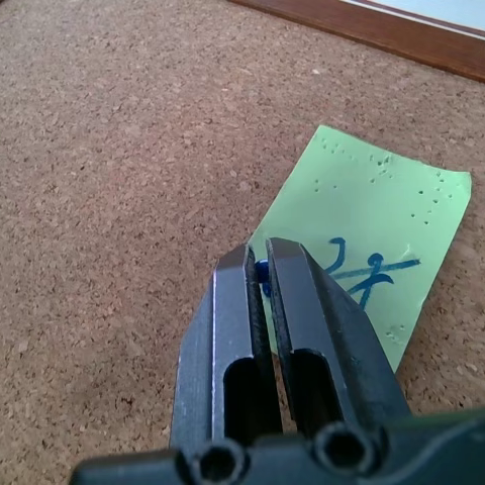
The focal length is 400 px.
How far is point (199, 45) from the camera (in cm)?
18.2
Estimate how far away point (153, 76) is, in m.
0.176
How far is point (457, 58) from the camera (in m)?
0.151
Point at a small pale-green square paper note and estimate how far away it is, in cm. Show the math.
Position in the image: (377, 214)
Edges: (273, 203), (436, 273)
Apparent size = sqrt((436 - 273)^2 + (273 - 203)^2) = 177 px
Actual size ≈ 5.4 cm
Distance = focal length * actual size / apparent size = 400 * 5.4 / 177 = 12.2 cm
